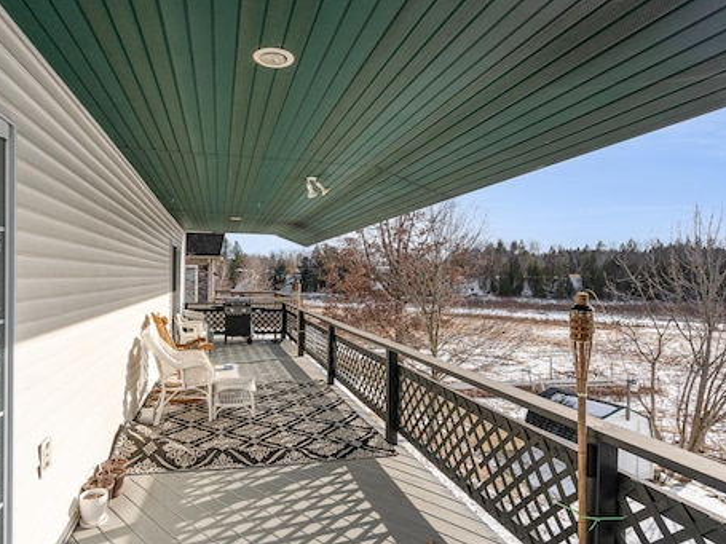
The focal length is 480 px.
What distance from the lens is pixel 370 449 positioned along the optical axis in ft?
13.5

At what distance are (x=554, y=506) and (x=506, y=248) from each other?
2398cm

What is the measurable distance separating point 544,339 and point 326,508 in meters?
15.0

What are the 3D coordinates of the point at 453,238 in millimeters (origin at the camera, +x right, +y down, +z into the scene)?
(2389, -870, 13157)

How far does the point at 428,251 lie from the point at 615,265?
4443 millimetres

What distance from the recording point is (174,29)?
204cm

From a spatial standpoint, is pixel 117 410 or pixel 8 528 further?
pixel 117 410

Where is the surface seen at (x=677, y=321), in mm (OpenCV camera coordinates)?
(6037, 986, 9769)

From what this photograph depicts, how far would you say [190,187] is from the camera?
5.59 m

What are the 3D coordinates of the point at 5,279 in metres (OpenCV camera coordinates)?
(-1.47, 0.03, 1.85)

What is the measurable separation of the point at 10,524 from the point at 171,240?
7.08 meters

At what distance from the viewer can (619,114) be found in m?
2.96

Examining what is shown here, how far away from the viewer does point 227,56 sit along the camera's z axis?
231 centimetres

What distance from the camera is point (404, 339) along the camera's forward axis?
13.2 m

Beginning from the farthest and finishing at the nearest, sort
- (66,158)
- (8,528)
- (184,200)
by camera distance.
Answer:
(184,200) → (66,158) → (8,528)

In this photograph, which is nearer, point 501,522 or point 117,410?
point 501,522

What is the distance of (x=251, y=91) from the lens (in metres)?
2.75

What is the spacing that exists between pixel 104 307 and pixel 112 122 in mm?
1423

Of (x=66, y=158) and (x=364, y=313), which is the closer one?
(x=66, y=158)

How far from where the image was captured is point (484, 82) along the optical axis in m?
2.58

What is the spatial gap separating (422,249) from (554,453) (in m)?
11.0

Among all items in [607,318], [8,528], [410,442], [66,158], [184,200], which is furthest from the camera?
[607,318]

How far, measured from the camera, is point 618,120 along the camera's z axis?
10.1 feet
